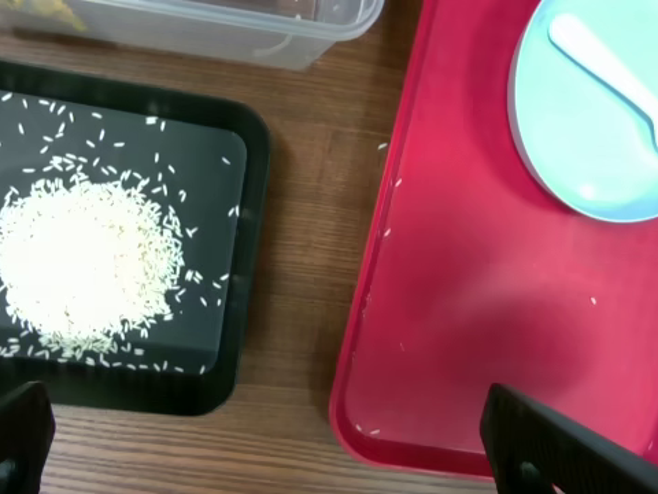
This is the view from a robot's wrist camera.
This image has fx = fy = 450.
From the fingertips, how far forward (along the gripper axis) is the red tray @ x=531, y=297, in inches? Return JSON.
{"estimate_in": 8.3}
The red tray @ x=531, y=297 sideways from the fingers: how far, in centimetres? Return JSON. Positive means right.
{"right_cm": 19.6}
